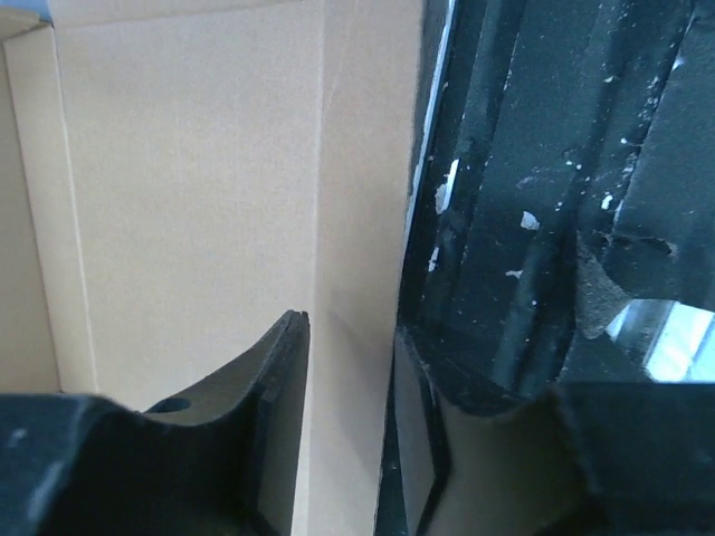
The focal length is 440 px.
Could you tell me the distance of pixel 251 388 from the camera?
8.3 centimetres

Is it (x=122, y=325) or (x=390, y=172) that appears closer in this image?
(x=390, y=172)

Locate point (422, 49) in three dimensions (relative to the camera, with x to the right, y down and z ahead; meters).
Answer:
(0.019, -0.066, 0.131)

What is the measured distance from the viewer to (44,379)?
316mm

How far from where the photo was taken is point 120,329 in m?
0.26

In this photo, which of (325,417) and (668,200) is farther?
(325,417)

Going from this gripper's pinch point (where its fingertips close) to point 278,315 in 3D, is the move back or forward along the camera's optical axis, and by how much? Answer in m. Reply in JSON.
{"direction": "forward", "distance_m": 0.042}

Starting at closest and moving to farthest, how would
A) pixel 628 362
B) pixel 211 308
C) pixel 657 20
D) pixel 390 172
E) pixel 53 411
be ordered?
pixel 53 411 < pixel 657 20 < pixel 628 362 < pixel 390 172 < pixel 211 308

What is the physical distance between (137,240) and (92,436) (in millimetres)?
223

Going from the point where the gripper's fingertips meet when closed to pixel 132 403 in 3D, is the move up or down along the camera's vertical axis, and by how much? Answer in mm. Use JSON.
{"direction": "down", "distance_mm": 64}

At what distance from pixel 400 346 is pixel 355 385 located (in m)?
0.06

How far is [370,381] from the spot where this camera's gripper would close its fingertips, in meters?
0.03

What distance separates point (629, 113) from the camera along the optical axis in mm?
109

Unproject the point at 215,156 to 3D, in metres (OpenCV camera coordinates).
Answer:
(-0.062, -0.049, 0.188)

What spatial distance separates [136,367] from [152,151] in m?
0.13

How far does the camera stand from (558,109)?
11.7 cm

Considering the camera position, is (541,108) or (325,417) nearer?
(541,108)

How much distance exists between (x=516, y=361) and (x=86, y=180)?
0.805 ft

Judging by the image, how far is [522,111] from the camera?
0.12 metres

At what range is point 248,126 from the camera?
0.17m

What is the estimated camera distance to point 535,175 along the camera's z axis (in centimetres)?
12.4

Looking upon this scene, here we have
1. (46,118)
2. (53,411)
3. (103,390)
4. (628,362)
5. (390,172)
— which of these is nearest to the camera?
(53,411)

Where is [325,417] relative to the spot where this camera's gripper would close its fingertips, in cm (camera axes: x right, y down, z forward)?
(-1.0, 4.3, 3.4)

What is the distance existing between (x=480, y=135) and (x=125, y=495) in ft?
0.40

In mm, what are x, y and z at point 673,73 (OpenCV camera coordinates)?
(74, -46, 102)

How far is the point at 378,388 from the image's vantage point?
0.17 metres

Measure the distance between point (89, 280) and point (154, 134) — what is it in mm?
118
